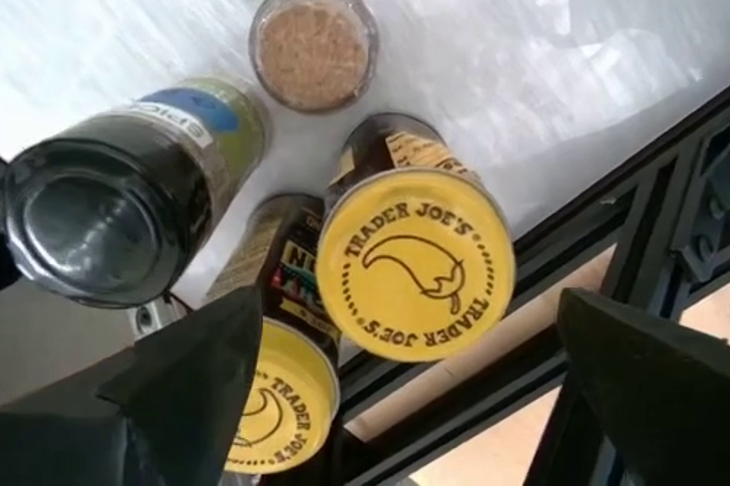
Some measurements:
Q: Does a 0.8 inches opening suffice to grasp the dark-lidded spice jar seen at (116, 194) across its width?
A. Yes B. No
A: B
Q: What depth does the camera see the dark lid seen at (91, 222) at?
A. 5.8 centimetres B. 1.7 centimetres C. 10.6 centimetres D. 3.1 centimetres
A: C
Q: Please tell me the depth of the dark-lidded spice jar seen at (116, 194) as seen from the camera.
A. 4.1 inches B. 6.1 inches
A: A
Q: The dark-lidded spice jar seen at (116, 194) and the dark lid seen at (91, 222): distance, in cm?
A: 0.9 centimetres
